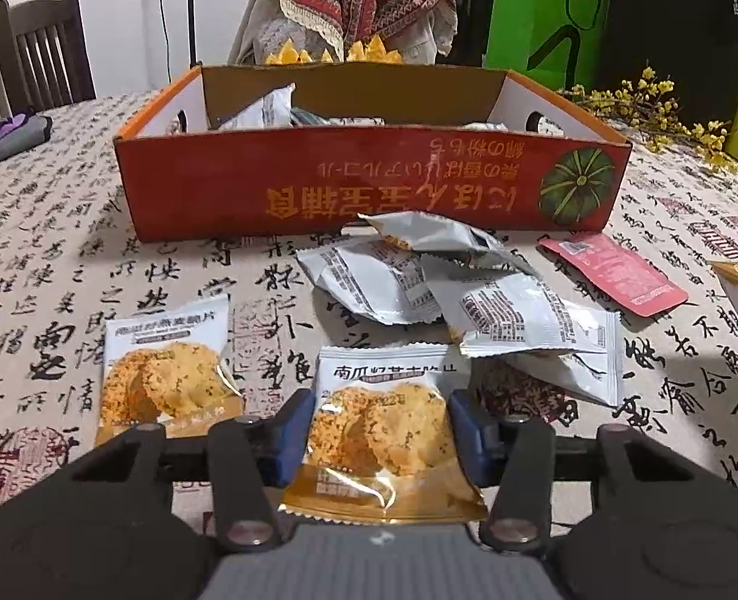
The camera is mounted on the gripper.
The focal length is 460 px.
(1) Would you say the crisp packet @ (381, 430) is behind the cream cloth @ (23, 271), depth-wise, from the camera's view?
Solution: No
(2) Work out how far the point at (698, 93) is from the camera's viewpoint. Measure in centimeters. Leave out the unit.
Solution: 52.9
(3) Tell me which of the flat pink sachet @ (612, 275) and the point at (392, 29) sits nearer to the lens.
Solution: flat pink sachet @ (612, 275)
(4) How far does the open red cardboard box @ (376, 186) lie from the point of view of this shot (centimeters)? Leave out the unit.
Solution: 25.8
